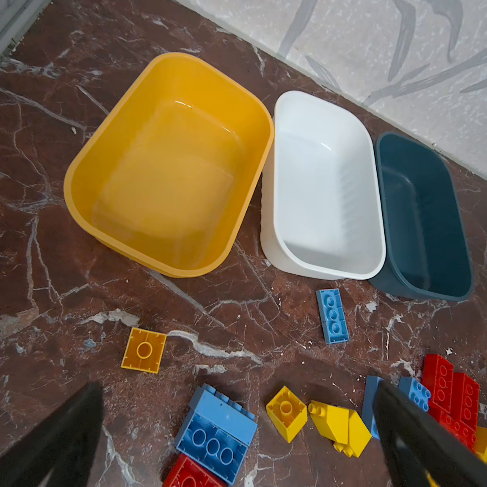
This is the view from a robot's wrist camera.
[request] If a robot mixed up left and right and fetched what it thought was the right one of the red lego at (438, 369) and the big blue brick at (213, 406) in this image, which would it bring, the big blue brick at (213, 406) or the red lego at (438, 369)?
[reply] the big blue brick
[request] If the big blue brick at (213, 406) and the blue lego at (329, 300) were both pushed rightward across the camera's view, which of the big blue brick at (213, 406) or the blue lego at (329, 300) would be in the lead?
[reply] the blue lego
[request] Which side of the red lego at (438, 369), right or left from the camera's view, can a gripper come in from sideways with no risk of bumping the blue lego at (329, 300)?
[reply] right
